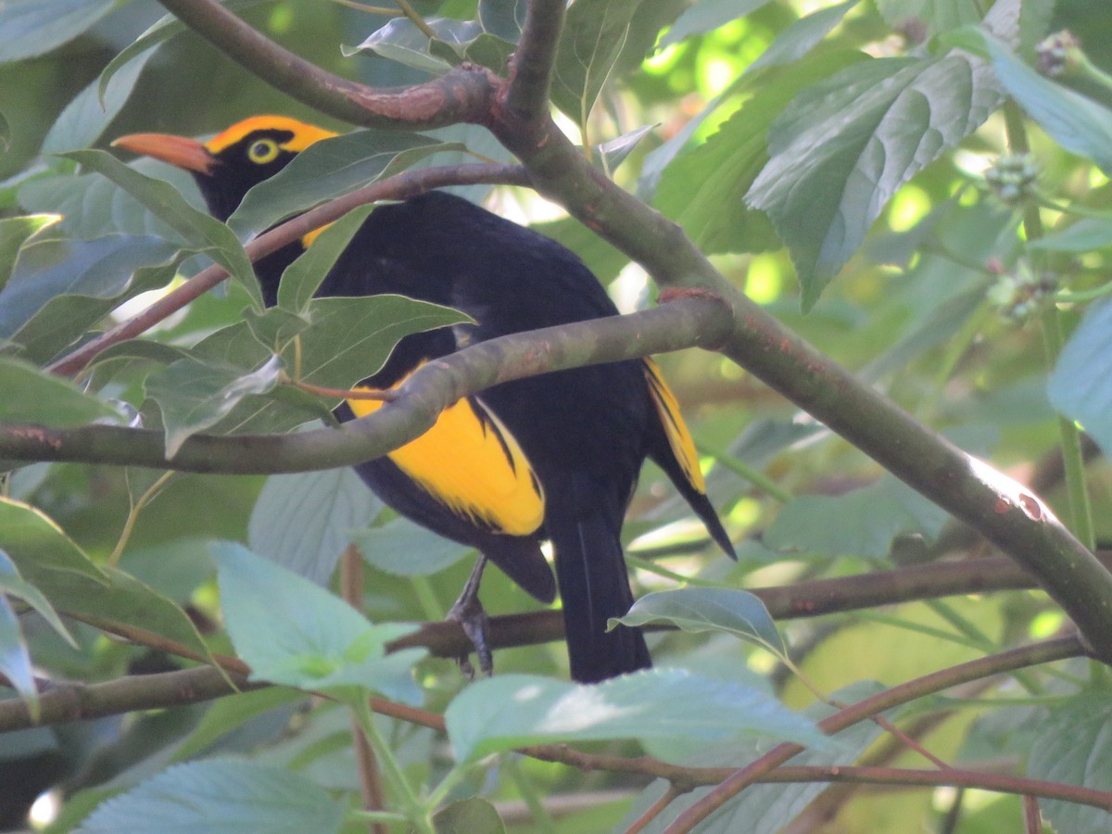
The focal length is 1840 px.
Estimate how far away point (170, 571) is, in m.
0.625
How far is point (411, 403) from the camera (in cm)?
35.4
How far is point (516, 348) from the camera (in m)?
0.378
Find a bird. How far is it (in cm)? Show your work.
Position in the image: (504, 427)
Edges: (263, 116), (650, 663)
Span in pixels = √((650 − 263)² + (663 − 116)²) = 670 px
Physical span ≈ 20.5 cm
Depth = focal length × physical span ÷ span in pixels = 1840 × 20.5 ÷ 670 = 56.3 cm
